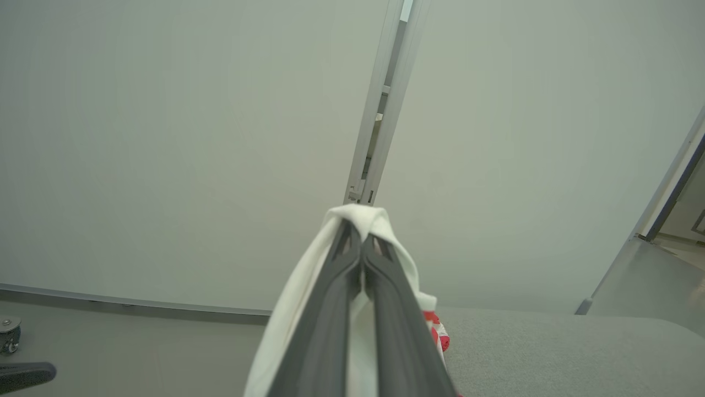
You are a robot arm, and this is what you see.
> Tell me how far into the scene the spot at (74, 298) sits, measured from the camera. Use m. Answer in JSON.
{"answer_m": 0.699}
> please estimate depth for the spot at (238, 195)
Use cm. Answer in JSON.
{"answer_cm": 67.8}
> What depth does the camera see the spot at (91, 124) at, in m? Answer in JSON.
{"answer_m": 0.566}
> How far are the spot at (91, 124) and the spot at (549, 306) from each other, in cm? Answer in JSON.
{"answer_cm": 147.2}
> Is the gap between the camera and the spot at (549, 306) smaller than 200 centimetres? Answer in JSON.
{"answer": true}
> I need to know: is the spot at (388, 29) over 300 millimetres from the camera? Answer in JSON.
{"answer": true}
